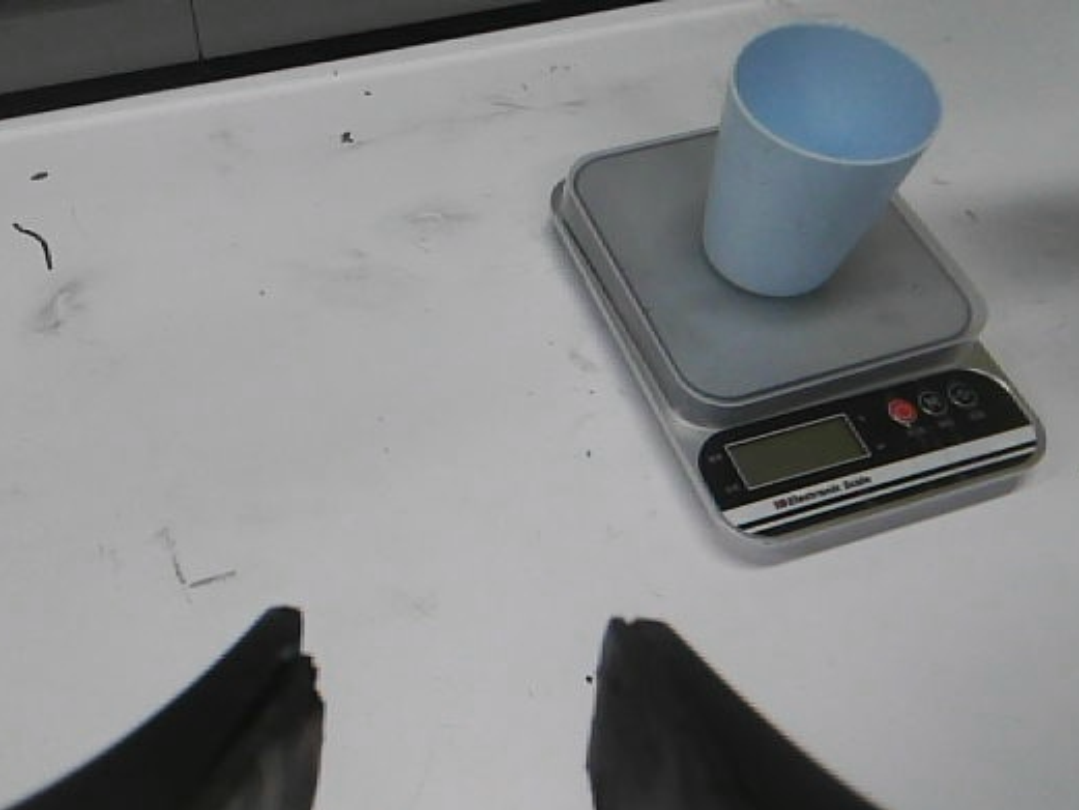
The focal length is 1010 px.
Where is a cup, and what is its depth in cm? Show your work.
Position in the image: (831, 112)
Edges: (725, 107), (883, 210)
Span in pixels = √((883 − 725)² + (210 − 107)²) = 189 px
True span ≈ 6.9 cm
Depth = focal length × true span ÷ span in pixels = 1010 × 6.9 ÷ 189 = 36.9 cm
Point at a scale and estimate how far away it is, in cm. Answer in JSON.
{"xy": [831, 415], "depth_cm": 40.7}
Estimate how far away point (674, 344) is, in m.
0.402
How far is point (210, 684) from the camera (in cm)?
9.9
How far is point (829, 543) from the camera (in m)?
0.397
